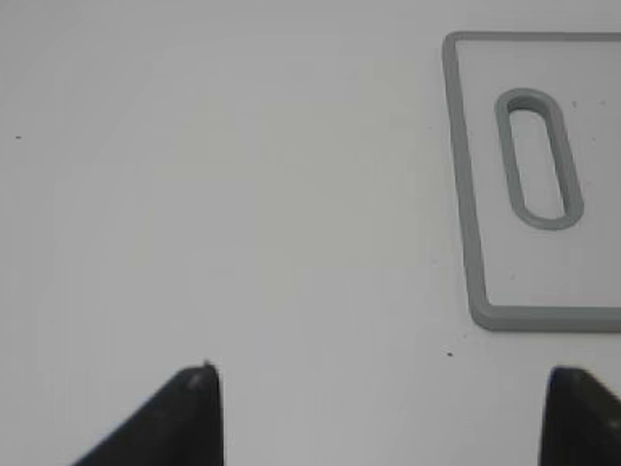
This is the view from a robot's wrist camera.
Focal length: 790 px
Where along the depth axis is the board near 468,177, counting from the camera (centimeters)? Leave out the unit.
44.2
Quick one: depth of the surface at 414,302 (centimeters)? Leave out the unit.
39.7
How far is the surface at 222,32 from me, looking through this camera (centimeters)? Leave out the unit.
53.6
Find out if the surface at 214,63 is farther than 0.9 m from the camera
No
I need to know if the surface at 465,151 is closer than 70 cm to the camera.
Yes
